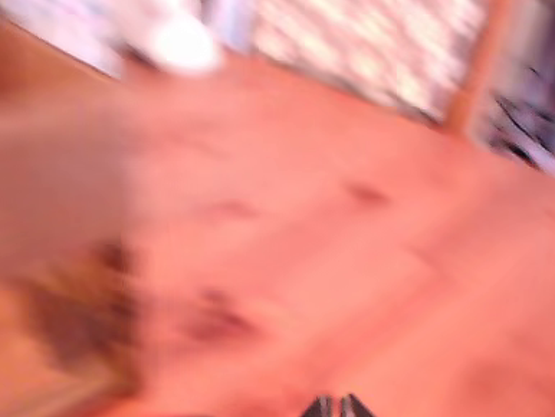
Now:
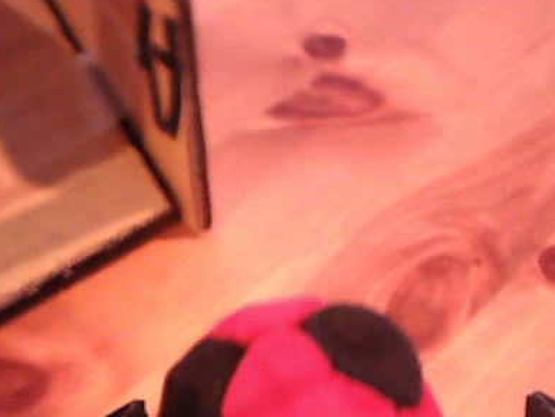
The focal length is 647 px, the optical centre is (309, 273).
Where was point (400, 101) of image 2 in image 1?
[254, 325]
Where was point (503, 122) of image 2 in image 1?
[311, 335]
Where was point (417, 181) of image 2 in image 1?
[259, 367]
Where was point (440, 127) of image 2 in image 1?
[275, 338]
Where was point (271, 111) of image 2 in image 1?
[181, 333]
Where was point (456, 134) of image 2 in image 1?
[284, 342]
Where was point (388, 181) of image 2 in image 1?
[243, 368]
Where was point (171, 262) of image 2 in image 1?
[120, 413]
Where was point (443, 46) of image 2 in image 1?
[282, 294]
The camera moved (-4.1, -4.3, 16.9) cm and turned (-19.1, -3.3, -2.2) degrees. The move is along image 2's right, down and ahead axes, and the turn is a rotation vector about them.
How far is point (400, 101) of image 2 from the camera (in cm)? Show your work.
Match in image 1: (254, 325)
Lens distortion: small
Without the rotation = (254, 325) rotated by (19.1, 3.3, 2.2) degrees = (293, 104)
Disparity in x = 293 - 400 = -107 px
Pixels from centre = 293 - 309 = -16 px
Depth = (focal length * move right - pixels from centre * move ahead) / disparity = (647 * (-4.1) - (-16) * 16.9) / (-107) = (-2652.7 - (-270.4)) / (-107) = -2382.3 / (-107) = 22.3 cm
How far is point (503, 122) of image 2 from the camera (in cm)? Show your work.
Match in image 1: (311, 335)
Lens distortion: small
Without the rotation = (311, 335) rotated by (19.1, 3.3, 2.2) degrees = (351, 117)
Disparity in x = 351 - 503 = -152 px
Pixels from centre = 351 - 309 = 42 px
Depth = (focal length * move right - pixels from centre * move ahead) / disparity = (647 * (-4.1) - 42 * 16.9) / (-152) = (-2652.7 - 709.8) / (-152) = -3362.5 / (-152) = 22.1 cm
